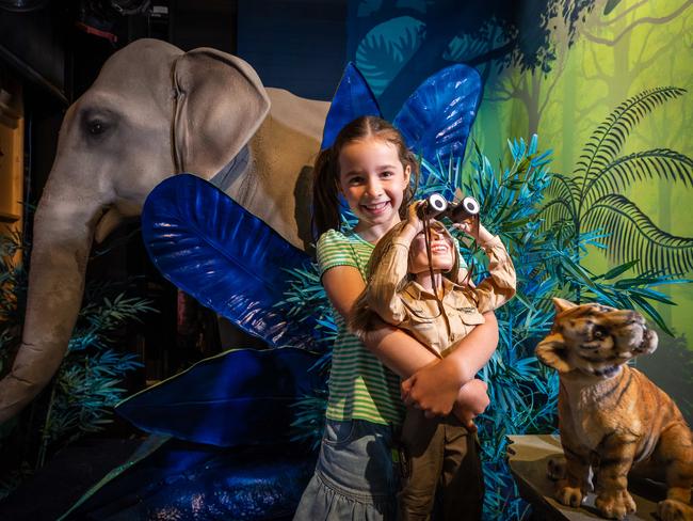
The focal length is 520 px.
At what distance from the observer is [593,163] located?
1807mm

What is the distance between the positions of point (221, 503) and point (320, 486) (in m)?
0.85

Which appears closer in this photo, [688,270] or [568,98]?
[688,270]

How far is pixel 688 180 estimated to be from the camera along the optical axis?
1.36m

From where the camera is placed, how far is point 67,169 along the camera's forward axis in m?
1.91

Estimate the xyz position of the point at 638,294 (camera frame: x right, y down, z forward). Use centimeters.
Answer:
(76, 9, 136)

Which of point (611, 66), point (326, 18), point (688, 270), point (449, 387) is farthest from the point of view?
point (326, 18)

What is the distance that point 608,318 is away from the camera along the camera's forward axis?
751 mm

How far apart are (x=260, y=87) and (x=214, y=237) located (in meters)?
0.59

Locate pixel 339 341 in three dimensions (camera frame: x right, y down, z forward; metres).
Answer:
(-0.01, 0.15, 0.99)

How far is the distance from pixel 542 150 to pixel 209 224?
1367 mm

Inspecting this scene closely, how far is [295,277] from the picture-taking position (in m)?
1.70

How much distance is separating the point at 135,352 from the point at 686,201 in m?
2.13

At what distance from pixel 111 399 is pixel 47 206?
2.87 feet

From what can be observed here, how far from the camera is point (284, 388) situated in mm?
1668

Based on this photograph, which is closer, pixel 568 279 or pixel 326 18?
pixel 568 279

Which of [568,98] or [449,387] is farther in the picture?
[568,98]

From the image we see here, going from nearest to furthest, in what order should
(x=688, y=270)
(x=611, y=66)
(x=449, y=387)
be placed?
(x=449, y=387) < (x=688, y=270) < (x=611, y=66)

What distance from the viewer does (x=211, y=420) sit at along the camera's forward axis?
5.34ft

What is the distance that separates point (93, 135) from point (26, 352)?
0.81 m

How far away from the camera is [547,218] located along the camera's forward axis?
208 cm

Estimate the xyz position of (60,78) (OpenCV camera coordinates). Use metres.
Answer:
(-1.20, -0.76, 2.17)

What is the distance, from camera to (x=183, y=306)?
2232 millimetres
